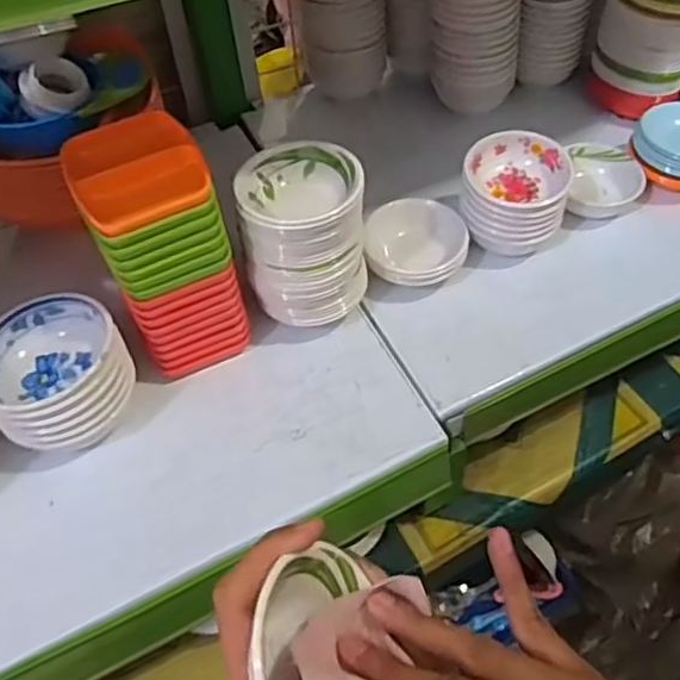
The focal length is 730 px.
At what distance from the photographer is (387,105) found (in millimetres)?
786

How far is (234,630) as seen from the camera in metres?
0.30

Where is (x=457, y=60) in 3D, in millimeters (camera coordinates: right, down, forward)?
(118, -280, 688)

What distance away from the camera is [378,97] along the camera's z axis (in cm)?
78.9

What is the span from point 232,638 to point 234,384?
0.27 meters

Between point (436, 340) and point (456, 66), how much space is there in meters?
0.30

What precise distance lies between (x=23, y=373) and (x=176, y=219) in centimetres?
15.4

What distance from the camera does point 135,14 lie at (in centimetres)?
70.2

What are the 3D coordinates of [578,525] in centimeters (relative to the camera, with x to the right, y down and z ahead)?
(28.7, 21.9, 87.8)

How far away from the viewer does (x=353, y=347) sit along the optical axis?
0.57m

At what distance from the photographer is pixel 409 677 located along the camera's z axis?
0.32 meters

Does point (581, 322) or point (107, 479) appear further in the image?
point (581, 322)

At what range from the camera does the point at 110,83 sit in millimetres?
611

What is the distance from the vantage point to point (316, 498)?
50.3cm

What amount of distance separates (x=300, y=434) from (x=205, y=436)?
6.7 centimetres

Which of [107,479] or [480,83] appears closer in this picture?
[107,479]

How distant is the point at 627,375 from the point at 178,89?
54.0 centimetres

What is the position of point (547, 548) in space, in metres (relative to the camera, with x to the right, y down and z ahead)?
(0.249, 0.244, 0.882)

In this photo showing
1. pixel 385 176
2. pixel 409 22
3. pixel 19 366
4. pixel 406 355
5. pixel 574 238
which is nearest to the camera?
pixel 19 366

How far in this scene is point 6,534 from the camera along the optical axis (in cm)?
50.5

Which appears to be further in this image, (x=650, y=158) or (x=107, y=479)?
(x=650, y=158)

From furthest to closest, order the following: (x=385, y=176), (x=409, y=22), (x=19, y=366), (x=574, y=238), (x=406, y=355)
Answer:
(x=385, y=176), (x=409, y=22), (x=574, y=238), (x=406, y=355), (x=19, y=366)

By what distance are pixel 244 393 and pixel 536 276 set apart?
0.26 m
